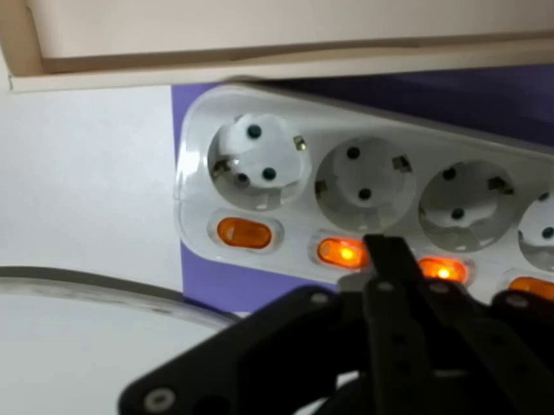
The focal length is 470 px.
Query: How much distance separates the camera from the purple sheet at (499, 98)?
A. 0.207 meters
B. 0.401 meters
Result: A
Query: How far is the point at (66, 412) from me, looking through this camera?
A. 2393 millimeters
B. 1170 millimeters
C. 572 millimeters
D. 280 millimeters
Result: D
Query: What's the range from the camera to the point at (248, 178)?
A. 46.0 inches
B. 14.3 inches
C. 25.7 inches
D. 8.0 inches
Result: D
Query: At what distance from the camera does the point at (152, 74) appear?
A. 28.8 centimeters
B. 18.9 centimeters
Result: B
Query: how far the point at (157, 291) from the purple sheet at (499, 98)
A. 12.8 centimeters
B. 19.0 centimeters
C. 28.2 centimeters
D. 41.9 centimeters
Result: B
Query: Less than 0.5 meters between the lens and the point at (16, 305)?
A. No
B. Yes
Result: B
